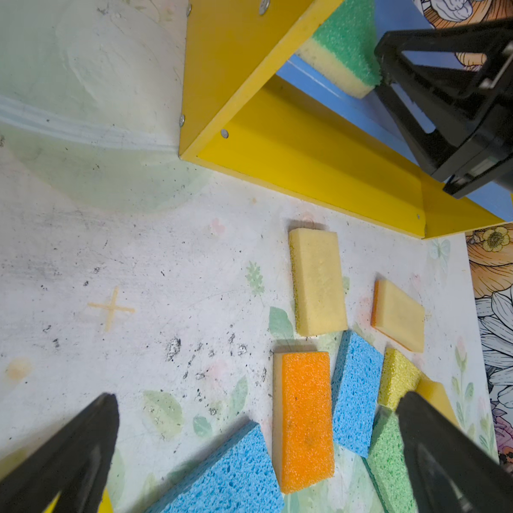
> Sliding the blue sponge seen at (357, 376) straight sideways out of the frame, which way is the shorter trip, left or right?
right
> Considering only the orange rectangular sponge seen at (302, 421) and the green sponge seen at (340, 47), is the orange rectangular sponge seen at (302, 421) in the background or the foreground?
the background
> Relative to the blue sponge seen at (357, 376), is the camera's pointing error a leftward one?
yes
